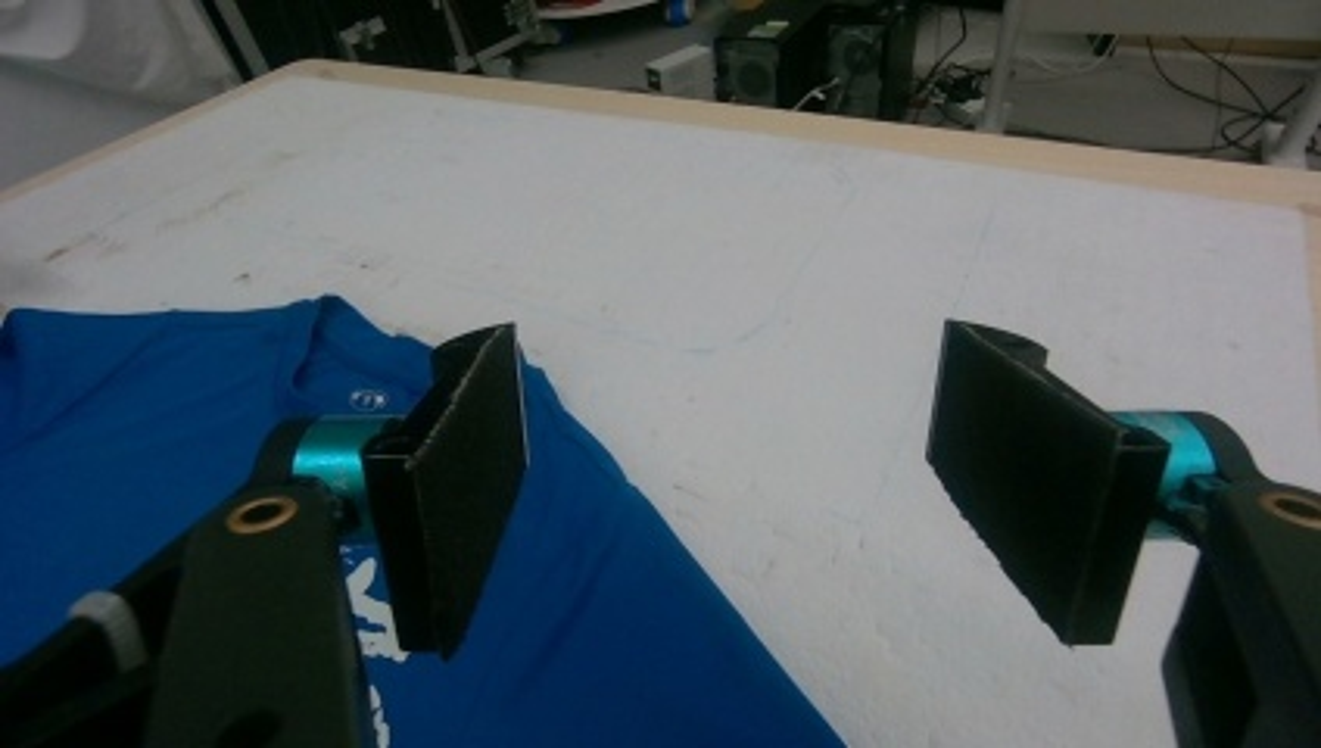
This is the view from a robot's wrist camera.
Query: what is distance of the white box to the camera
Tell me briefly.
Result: Depth: 172.0 centimeters.
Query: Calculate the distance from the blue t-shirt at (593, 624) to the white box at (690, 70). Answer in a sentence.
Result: My estimate is 174.0 centimeters.
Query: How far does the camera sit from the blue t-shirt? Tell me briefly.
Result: Roughly 20.3 centimeters from the viewpoint.
